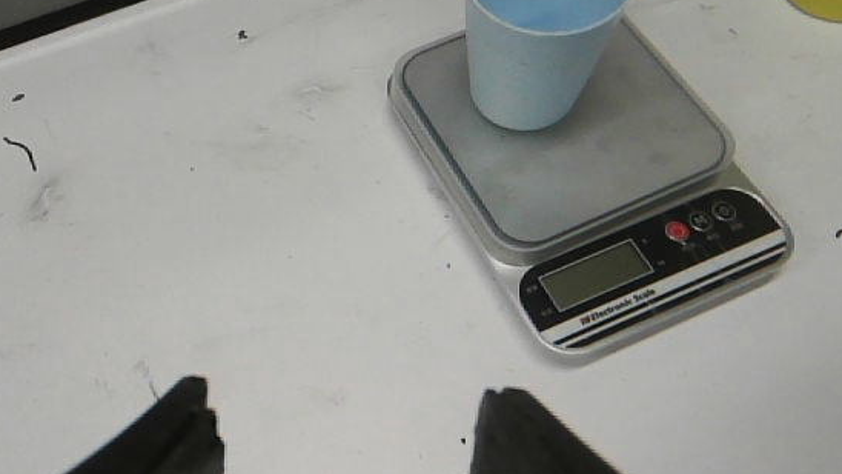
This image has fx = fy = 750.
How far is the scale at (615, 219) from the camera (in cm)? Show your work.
Physical size ≈ 14.6 cm
Edges: (473, 234), (698, 98)
Size in pixels = √((698 − 473)² + (234 − 98)²) = 263 px
Distance = focal length × physical size ÷ size in pixels = 750 × 14.6 ÷ 263 = 41.6 cm
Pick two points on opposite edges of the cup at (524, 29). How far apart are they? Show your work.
Physical size ≈ 6.5 cm
Edges: (466, 29), (612, 29)
Size in pixels = 612 − 466 = 146 px
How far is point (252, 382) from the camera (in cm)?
38.2
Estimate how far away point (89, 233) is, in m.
0.43
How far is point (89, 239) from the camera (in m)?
0.43
